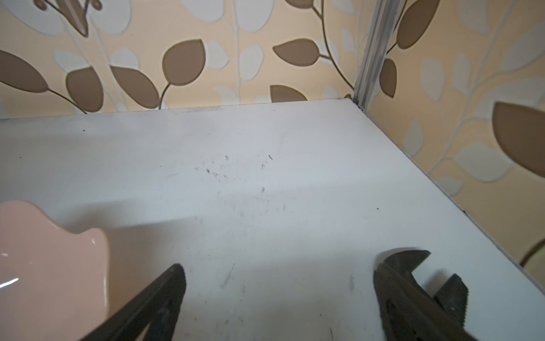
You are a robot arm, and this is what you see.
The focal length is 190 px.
What is the remaining forward travel for the fingers to reach the peach scalloped bowl @ (54, 263)? 4.0 cm
Check whether the peach scalloped bowl @ (54, 263) lies right of the TCP. no
